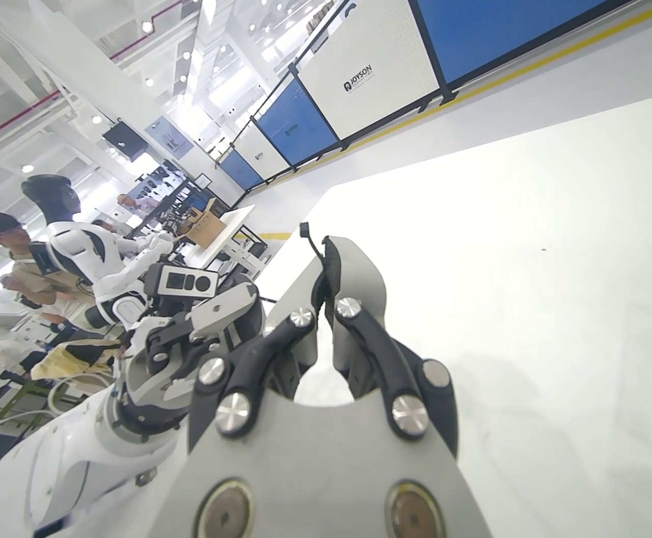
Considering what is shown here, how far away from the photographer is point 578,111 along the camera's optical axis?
3.675 feet

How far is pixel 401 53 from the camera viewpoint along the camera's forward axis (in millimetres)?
1959

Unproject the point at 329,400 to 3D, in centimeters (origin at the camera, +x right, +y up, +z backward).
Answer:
(0.1, -16.8, -26.9)

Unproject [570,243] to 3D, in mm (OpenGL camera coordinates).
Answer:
(228, 12, -218)

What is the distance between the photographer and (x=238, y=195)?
5070 millimetres

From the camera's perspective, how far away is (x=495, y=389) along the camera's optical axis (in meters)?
0.186

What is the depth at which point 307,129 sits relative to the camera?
3212 millimetres

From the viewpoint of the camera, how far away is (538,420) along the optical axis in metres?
0.161

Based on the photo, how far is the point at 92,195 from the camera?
3.968 m

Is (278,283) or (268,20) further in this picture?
(268,20)

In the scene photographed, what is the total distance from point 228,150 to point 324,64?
2925 millimetres

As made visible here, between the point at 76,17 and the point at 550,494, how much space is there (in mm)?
5189

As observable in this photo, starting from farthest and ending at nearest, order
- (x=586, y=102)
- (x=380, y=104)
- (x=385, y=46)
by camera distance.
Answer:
1. (x=380, y=104)
2. (x=385, y=46)
3. (x=586, y=102)

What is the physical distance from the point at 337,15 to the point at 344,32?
0.455ft

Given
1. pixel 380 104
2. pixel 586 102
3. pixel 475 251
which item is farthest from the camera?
pixel 380 104

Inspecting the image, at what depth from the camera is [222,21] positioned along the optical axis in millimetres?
3823

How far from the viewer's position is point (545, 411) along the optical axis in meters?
0.162

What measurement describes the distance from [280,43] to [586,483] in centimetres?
570.4

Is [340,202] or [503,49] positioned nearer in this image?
[340,202]

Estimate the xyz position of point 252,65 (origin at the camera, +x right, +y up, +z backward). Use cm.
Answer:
(-143.7, 358.2, -426.6)

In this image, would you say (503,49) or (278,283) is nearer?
(278,283)

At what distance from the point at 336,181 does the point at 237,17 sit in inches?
153.58

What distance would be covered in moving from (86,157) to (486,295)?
5.741 m
